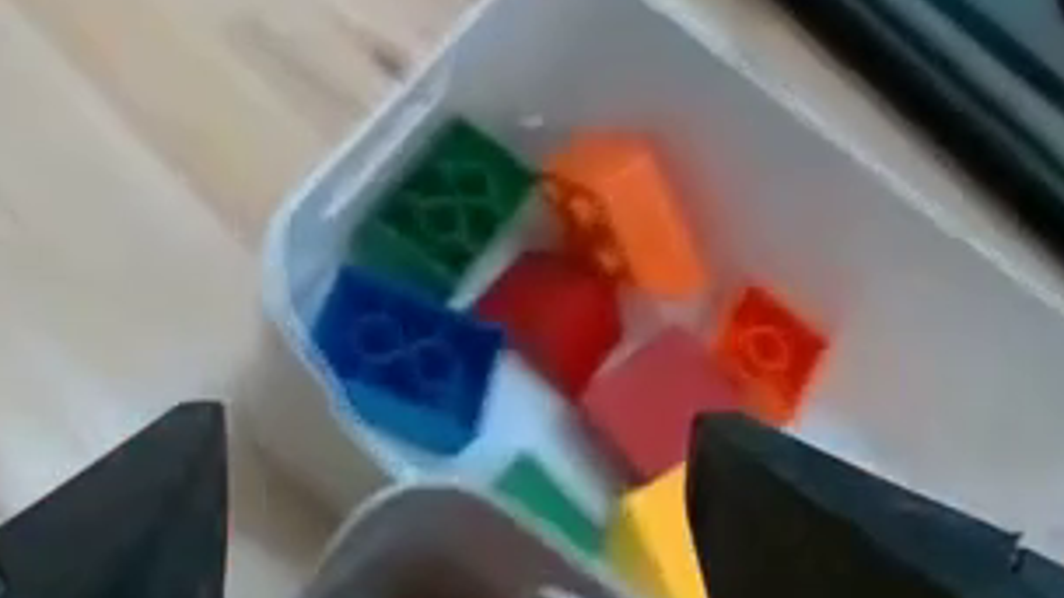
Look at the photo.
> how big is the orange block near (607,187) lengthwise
50mm
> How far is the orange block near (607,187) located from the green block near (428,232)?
49mm
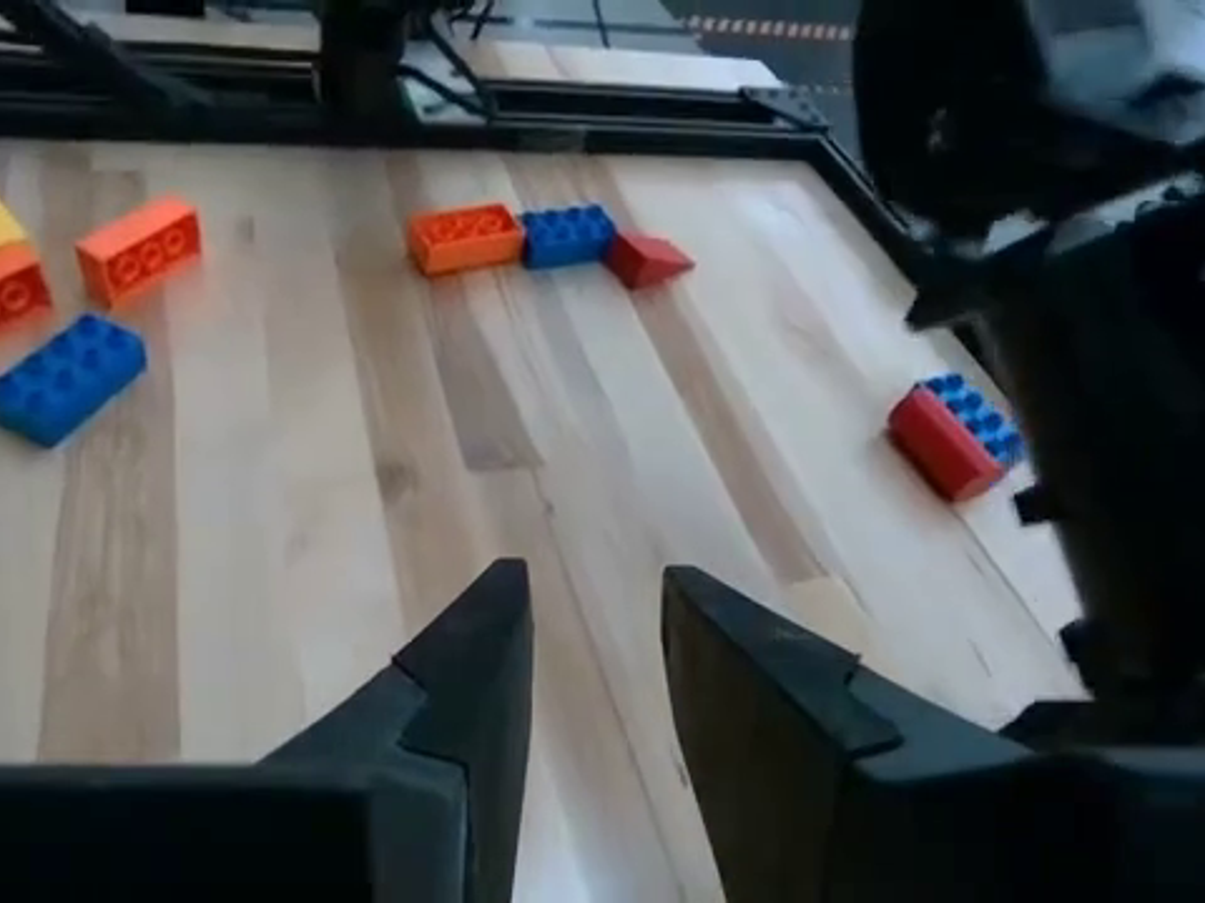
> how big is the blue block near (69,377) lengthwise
69mm
